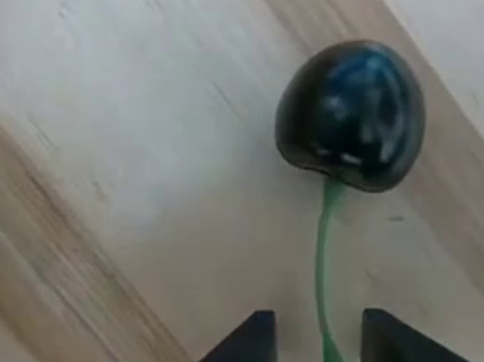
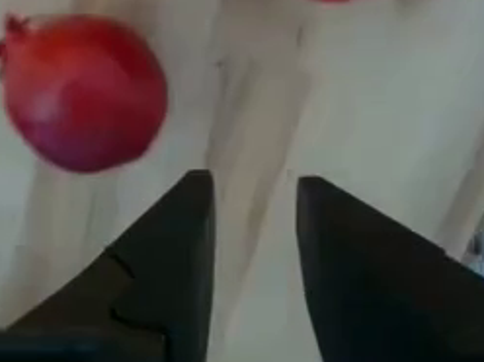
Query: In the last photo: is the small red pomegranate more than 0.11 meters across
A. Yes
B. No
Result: B
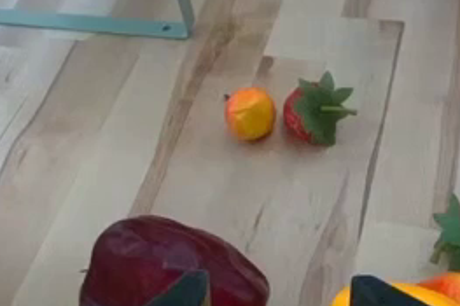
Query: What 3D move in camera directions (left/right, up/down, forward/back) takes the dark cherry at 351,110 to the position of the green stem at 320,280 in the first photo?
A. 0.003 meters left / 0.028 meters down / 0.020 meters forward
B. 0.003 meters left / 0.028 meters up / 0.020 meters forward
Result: A
